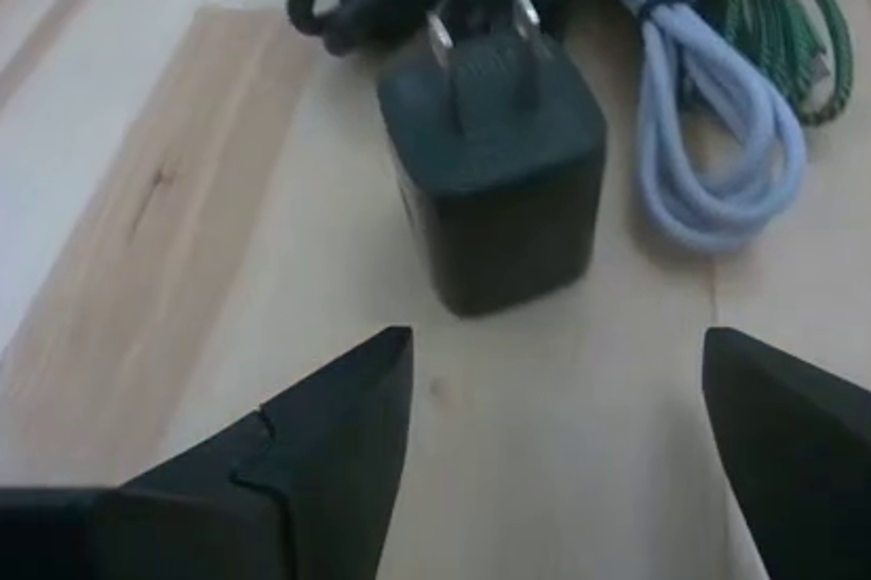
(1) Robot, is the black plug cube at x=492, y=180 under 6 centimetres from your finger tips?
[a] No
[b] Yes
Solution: [b]
